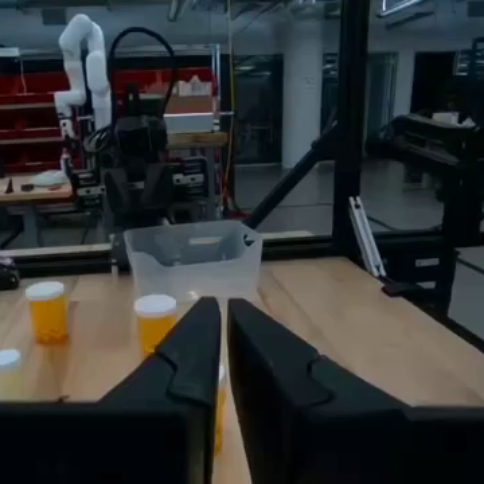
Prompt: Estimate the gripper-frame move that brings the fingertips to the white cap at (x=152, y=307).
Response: It's 2.0 in left, 6.3 in down and 12.2 in forward.

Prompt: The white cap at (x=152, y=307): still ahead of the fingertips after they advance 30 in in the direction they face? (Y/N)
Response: N.

